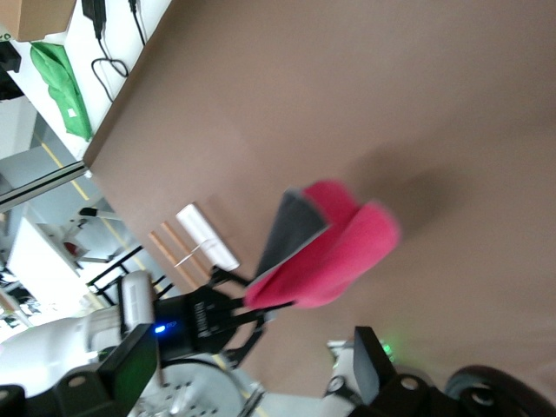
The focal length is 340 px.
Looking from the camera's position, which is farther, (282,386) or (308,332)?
(282,386)

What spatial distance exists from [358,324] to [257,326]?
1.833 ft

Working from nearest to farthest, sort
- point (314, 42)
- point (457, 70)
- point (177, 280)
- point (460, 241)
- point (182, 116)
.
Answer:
point (457, 70), point (314, 42), point (460, 241), point (182, 116), point (177, 280)

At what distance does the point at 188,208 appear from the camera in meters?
1.042

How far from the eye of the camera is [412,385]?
101 mm

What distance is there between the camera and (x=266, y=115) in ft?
2.345

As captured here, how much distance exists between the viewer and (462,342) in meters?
0.740

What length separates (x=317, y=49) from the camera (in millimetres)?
583

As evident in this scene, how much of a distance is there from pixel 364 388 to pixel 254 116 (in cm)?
67.0

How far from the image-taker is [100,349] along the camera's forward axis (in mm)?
395

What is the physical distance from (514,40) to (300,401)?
137.0 centimetres

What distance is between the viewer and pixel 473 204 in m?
0.573

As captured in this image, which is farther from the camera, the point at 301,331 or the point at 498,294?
the point at 301,331

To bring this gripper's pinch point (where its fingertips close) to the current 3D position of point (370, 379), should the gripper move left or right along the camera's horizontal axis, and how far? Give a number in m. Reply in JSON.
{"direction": "right", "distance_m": 0.043}

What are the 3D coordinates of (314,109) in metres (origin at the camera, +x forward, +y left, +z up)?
(0.646, -0.065, 0.194)

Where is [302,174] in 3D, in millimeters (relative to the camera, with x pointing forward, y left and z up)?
(742, -50, 79)

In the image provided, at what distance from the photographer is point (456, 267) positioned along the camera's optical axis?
0.654 meters

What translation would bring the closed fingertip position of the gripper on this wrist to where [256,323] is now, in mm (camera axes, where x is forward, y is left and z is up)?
(261, 19, -84)

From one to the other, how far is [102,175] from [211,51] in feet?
2.564

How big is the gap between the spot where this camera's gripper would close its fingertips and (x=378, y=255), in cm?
26.1

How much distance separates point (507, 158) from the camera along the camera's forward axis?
0.509 m

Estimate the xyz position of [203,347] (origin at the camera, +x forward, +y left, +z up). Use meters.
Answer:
(0.394, 0.090, -0.162)

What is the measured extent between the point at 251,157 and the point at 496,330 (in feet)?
2.101

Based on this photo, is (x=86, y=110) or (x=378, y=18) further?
(x=86, y=110)

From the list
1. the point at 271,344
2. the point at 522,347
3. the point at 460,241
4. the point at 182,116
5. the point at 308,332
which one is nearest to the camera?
the point at 460,241

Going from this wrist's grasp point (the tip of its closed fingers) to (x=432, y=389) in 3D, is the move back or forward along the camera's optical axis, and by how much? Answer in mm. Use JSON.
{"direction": "back", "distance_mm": 62}

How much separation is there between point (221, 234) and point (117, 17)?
621 mm
